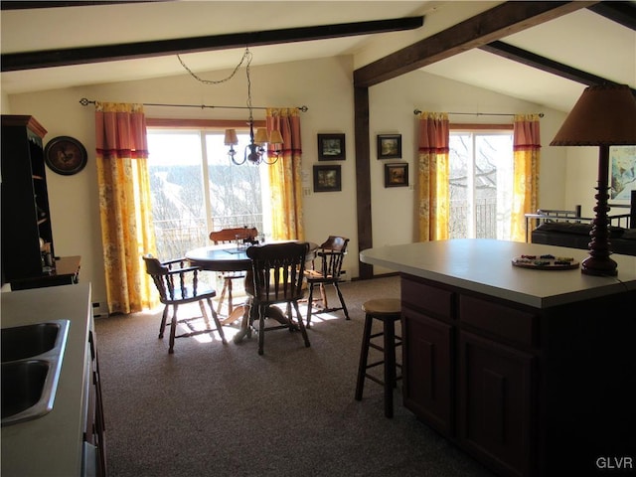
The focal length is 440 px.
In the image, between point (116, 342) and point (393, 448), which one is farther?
point (116, 342)

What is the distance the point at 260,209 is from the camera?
17.6 ft

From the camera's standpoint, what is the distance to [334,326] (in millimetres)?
4055

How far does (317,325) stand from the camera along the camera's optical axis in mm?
4094

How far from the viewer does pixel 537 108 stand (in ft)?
22.4

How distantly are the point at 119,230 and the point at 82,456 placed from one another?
400 cm

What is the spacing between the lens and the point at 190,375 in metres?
3.13

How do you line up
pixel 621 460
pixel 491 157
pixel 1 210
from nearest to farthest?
pixel 621 460
pixel 1 210
pixel 491 157

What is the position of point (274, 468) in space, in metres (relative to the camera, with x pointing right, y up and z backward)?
(-0.20, -1.07, -2.06)

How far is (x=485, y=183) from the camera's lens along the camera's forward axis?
664 centimetres

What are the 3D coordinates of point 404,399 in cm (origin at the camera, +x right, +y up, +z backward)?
(47, -86, -238)

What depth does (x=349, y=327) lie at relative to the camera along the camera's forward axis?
4.01 metres

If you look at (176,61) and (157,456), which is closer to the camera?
(157,456)

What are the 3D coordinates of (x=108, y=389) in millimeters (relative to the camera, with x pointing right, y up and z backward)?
(-1392, -1002, -2955)

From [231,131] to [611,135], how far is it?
9.08ft

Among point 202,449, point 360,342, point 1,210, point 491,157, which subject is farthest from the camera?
point 491,157

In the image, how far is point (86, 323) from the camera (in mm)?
1670

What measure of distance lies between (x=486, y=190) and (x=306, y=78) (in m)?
3.22

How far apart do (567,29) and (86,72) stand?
179 inches

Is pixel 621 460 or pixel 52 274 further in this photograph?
pixel 52 274

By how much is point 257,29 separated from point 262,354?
2702 millimetres

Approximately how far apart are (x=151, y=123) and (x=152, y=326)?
6.91 feet

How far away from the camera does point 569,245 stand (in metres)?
4.09
